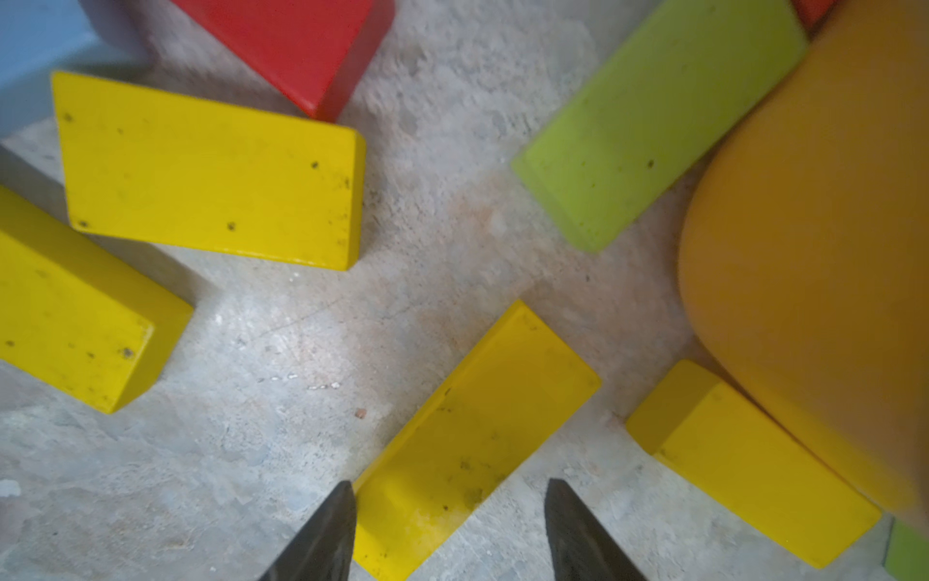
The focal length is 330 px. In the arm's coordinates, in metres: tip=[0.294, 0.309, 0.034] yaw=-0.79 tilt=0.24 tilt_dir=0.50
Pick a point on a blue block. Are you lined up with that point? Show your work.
Blue block: pixel (75, 35)
Going straight down, the gripper lands at: (453, 491)
Error right in the picture ≈ -0.075 m
Error up in the picture ≈ 0.104 m
Picture right, in the arm's axes = (cos(yaw), sin(yaw)) = (cos(-0.79), sin(-0.79)) = (0.704, -0.710)
Picture up, in the arm's axes = (-sin(yaw), cos(yaw)) = (0.710, 0.704)
Move = error right · picture right + error up · picture up = -0.075 · (0.704, -0.710) + 0.104 · (0.710, 0.704) = (0.021, 0.126) m
Target = tip + move = (0.294, 0.309) + (0.021, 0.126) = (0.315, 0.435) m
Length of the move = √(0.021² + 0.126²) = 0.128 m
Lined up (within 0.02 m)? 0.128 ≥ 0.02, so no
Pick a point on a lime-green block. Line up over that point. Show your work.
Lime-green block: pixel (711, 53)
Going straight down, the gripper lands at: (453, 491)
Error right in the picture ≈ 0.053 m
Error up in the picture ≈ 0.105 m
Picture right, in the arm's axes = (cos(yaw), sin(yaw)) = (cos(-0.79), sin(-0.79)) = (0.704, -0.710)
Picture up, in the arm's axes = (-sin(yaw), cos(yaw)) = (0.710, 0.704)
Move = error right · picture right + error up · picture up = 0.053 · (0.704, -0.710) + 0.105 · (0.710, 0.704) = (0.112, 0.036) m
Target = tip + move = (0.294, 0.309) + (0.112, 0.036) = (0.406, 0.345) m
Length of the move = √(0.112² + 0.036²) = 0.118 m
Lined up before the move (within 0.02 m)? 0.118 ≥ 0.02, so no
